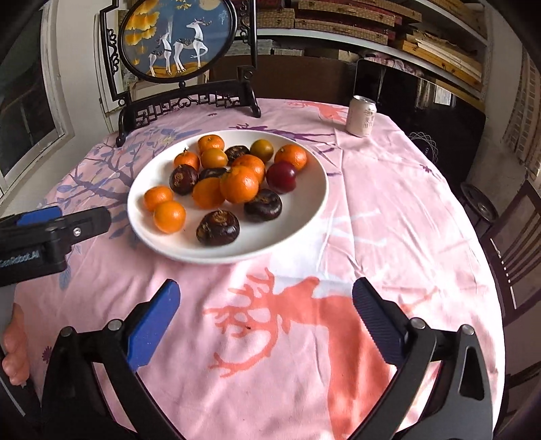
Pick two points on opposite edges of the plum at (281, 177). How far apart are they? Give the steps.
True size ≈ 3.7 cm
Edge pixels: (265, 176), (295, 178)
Size in pixels = √((295 − 265)² + (178 − 176)²) = 30 px
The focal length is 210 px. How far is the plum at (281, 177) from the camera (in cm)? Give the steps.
Depth = focal length × true size / size in pixels = 210 × 3.7 / 30 = 25.9 cm
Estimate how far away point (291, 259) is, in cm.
20.4
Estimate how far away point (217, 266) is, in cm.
19.7
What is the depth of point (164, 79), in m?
0.390
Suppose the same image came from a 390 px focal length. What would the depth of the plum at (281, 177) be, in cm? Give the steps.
Depth = focal length × true size / size in pixels = 390 × 3.7 / 30 = 48.1 cm
